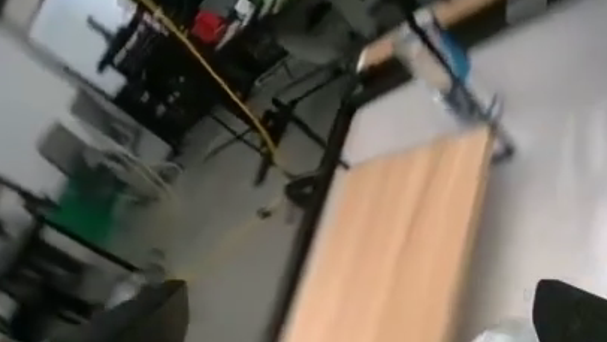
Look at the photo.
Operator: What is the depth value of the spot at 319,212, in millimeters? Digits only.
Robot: 703
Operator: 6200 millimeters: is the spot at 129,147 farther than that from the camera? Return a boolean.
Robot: false
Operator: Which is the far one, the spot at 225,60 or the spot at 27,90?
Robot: spot at 27,90
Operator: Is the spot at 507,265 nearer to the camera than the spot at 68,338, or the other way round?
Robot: spot at 68,338
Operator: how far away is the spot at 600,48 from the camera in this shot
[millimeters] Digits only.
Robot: 498
